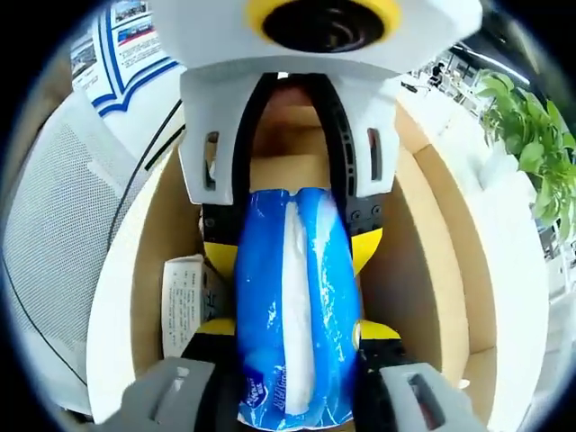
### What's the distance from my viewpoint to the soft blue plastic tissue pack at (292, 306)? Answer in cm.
The soft blue plastic tissue pack at (292, 306) sits about 7.4 cm away.

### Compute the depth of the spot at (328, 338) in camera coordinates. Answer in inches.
2.7 in, roughly.

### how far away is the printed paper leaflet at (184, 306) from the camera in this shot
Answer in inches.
3.4 in or so.

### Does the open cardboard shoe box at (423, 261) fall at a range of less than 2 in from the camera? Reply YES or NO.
NO

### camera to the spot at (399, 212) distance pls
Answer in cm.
About 11.1 cm.

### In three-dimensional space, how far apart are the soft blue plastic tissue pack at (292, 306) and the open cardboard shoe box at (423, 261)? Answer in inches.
~3.0 in

